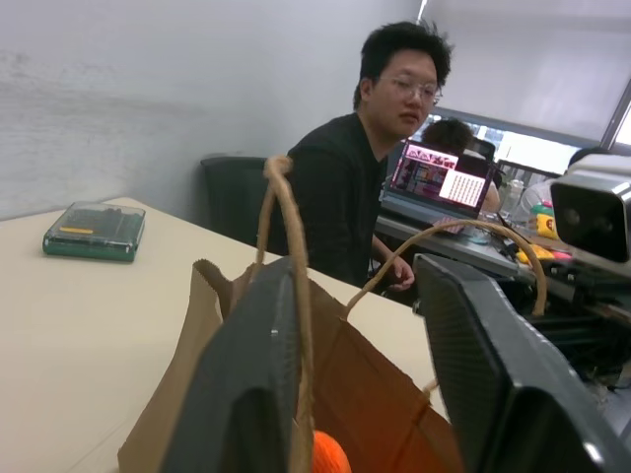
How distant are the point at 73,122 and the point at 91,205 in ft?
0.57

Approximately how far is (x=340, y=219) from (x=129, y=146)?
0.50m

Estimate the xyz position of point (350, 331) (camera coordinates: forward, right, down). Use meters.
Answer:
(0.251, 0.025, 0.060)

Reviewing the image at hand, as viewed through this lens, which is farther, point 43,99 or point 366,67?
point 366,67

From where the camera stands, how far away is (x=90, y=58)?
72.5cm

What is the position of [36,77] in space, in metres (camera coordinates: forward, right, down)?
(0.644, -0.458, -0.270)

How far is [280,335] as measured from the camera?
68mm

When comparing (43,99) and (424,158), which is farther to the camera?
(424,158)

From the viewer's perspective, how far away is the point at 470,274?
0.272 ft

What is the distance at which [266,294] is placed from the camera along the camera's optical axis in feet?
0.25

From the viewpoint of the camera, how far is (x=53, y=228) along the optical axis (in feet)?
1.89

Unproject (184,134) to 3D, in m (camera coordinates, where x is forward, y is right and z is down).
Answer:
(1.041, -0.340, -0.280)

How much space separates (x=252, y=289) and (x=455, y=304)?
0.04 metres

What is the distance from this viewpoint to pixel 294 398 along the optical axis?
0.231 ft

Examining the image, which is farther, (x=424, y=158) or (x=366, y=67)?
(x=424, y=158)

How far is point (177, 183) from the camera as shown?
3.533ft

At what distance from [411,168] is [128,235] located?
96.4 cm

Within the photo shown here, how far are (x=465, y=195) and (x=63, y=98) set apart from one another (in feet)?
3.63

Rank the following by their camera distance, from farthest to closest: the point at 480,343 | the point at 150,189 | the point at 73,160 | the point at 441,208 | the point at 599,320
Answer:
1. the point at 441,208
2. the point at 150,189
3. the point at 73,160
4. the point at 599,320
5. the point at 480,343

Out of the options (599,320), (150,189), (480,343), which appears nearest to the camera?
(480,343)

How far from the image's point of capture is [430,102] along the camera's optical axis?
908 mm

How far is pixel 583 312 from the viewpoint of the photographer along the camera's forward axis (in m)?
0.18
